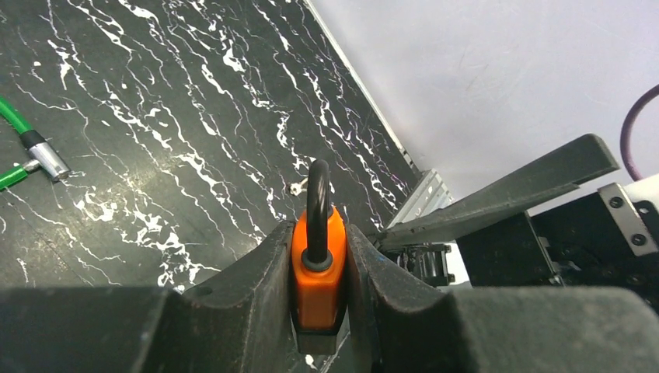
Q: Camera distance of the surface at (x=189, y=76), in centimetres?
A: Roughly 50 cm
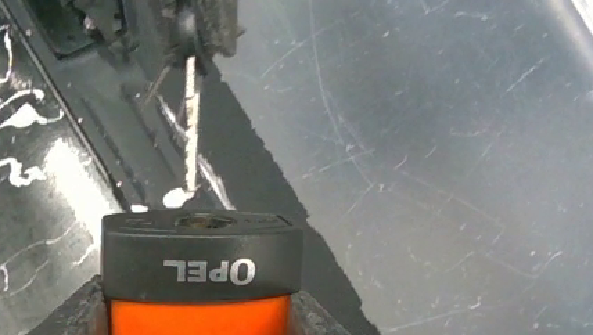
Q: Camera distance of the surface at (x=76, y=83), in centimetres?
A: Roughly 43 cm
